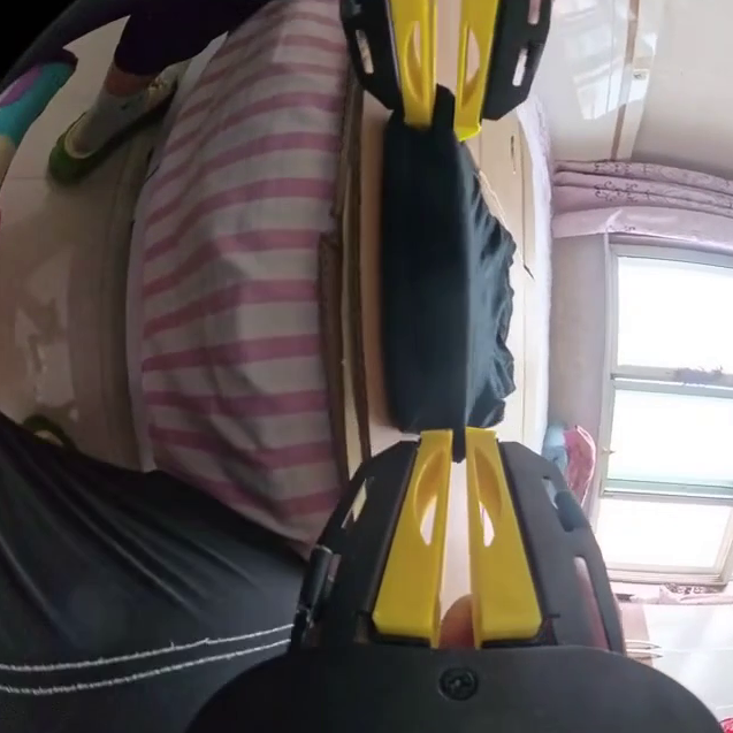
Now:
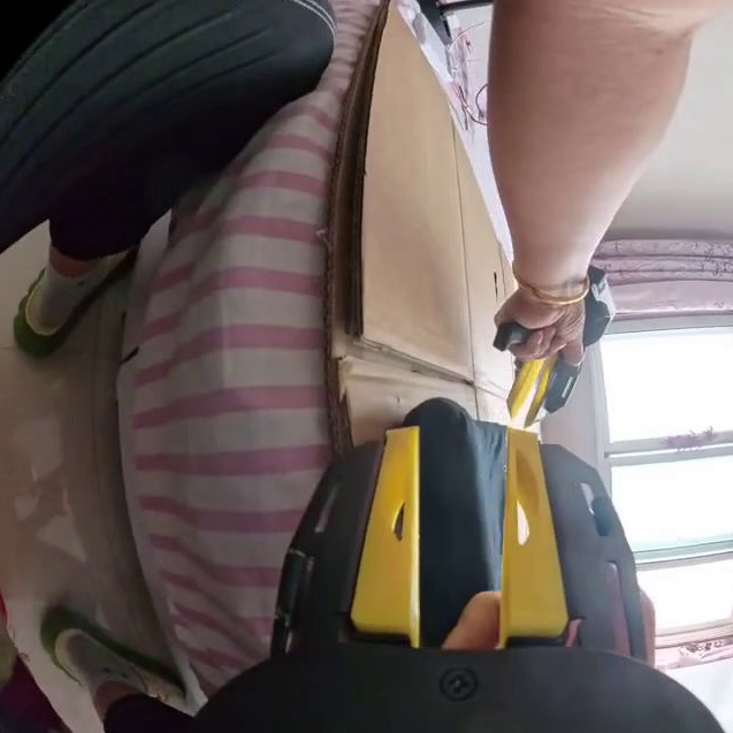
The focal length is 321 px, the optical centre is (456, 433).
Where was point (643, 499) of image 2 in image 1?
[644, 429]
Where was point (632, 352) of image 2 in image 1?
[650, 278]
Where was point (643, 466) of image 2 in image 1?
[648, 394]
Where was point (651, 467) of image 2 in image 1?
[655, 397]
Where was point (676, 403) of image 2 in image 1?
[688, 336]
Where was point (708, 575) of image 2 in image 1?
[697, 518]
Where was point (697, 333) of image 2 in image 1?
[718, 271]
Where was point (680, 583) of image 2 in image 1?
[669, 520]
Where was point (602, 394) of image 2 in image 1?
[614, 314]
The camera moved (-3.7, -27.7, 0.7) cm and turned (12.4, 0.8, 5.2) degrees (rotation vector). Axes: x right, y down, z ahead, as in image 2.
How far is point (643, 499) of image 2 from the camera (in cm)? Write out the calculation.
Same point in image 1: (644, 429)
Lens distortion: too large to triangulate
Depth by eye ≈ 313.0 cm
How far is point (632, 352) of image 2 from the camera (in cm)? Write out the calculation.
Same point in image 1: (650, 278)
Lens distortion: too large to triangulate
Depth by eye ≈ 307.7 cm
